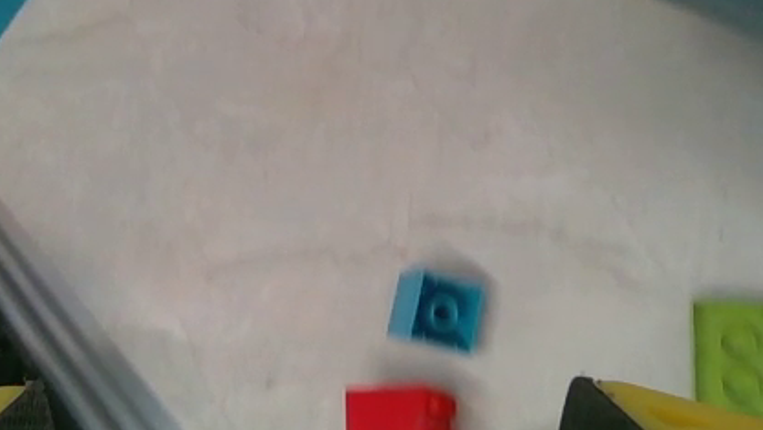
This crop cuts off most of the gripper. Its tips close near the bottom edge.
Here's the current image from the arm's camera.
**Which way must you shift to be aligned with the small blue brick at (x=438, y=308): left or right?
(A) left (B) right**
B

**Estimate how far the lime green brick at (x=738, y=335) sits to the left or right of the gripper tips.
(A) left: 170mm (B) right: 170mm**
B

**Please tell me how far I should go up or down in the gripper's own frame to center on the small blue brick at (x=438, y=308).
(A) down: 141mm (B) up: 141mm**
A

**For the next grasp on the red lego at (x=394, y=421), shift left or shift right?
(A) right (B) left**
A

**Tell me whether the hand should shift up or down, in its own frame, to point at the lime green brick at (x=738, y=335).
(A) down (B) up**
A

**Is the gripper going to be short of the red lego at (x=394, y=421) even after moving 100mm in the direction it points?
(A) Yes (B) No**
A

